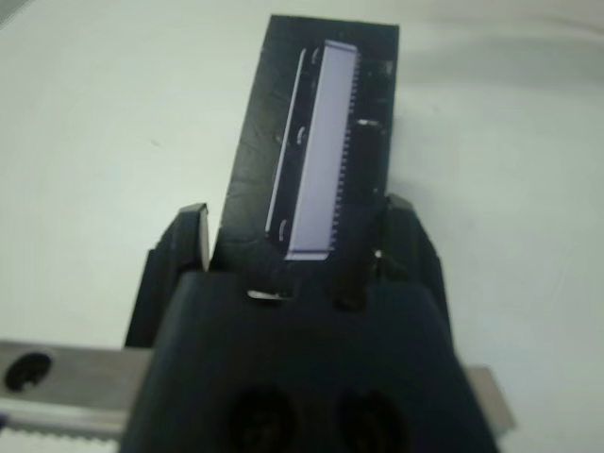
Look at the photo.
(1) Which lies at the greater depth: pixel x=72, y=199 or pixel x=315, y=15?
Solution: pixel x=315, y=15
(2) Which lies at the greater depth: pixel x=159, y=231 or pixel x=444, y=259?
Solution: pixel x=159, y=231
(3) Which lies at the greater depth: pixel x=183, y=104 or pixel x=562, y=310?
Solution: pixel x=183, y=104
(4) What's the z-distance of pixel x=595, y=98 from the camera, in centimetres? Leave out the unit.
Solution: 18.6
